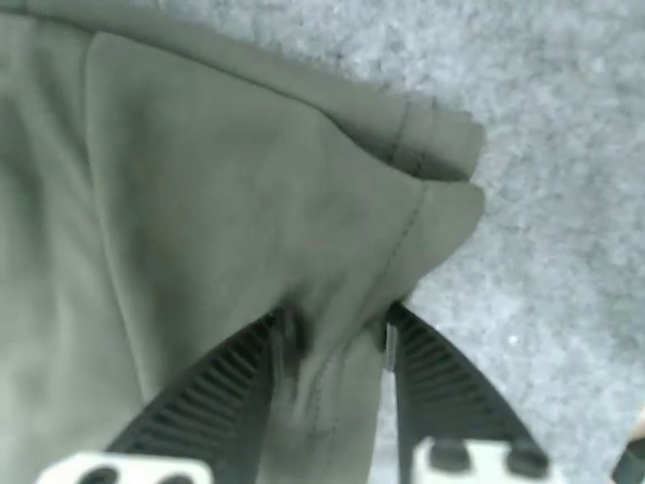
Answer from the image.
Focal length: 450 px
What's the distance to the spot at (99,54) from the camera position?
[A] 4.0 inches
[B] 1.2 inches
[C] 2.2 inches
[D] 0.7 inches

A

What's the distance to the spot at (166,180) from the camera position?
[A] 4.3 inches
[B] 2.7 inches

A

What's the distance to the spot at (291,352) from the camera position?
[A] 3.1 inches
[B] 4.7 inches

B

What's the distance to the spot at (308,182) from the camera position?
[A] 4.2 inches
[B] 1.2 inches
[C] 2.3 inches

A

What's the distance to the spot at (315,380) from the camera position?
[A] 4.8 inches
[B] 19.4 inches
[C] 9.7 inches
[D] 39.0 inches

A

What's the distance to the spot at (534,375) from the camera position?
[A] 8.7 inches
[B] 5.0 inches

B

